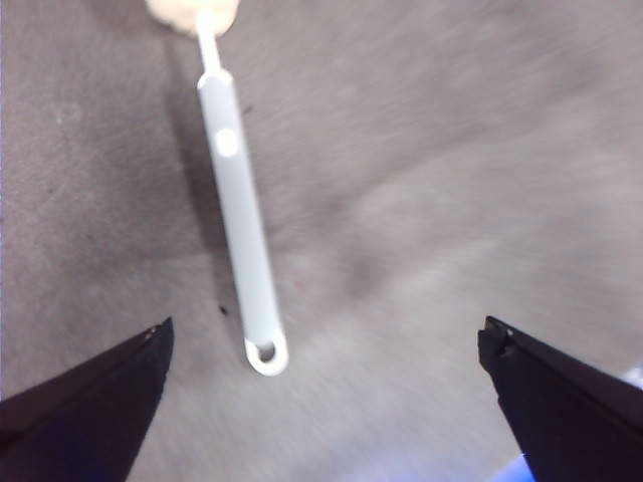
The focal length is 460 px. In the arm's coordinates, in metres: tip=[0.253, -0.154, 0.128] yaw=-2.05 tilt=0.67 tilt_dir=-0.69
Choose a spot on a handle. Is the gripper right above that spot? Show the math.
Handle: pixel (240, 232)
Going straight down, the gripper lands at: (293, 355)
Error right in the image: about -0.031 m
Error up in the image: about 0.065 m
Image right, in the arm's axes = (cos(yaw), sin(yaw)) = (cos(-2.05), sin(-2.05)) = (-0.461, -0.887)
Image up, in the arm's axes = (-sin(yaw), cos(yaw)) = (0.887, -0.461)
Move = error right * image right + error up * image up = -0.031 * (-0.461, -0.887) + 0.065 * (0.887, -0.461) = (0.072, -0.002) m
Target = tip + move = (0.253, -0.154) + (0.072, -0.002) = (0.325, -0.156) m
Length of the move = sqrt(0.072^2 + (-0.002)^2) = 0.072 m
Lined up (within 0.02 m)? 0.072 >= 0.02, so no
